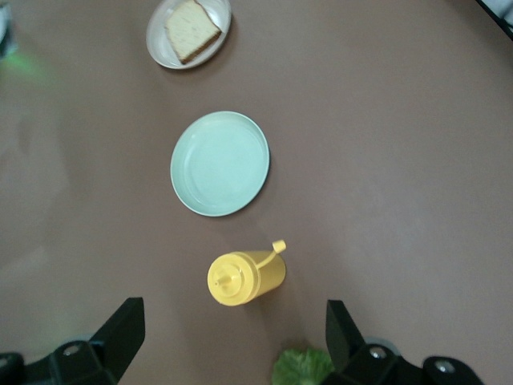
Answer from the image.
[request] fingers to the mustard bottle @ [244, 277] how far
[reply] 8.2 in.
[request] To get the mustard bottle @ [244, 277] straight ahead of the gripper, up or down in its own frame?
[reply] Down.
